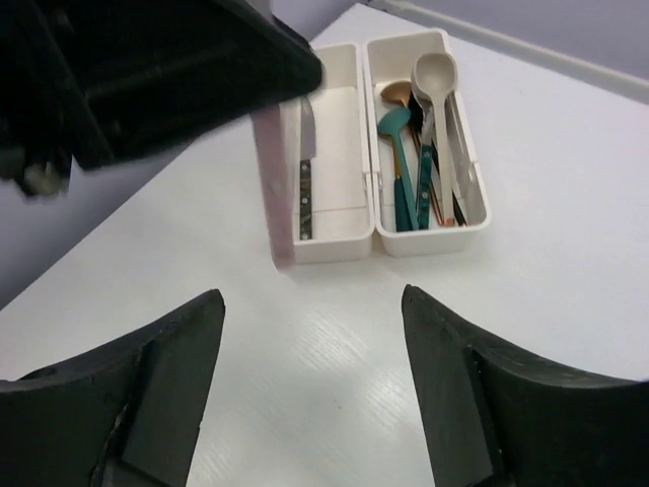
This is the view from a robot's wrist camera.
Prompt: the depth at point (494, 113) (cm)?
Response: 46.4

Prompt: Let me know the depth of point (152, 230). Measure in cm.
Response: 46.8

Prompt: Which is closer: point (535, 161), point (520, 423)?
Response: point (520, 423)

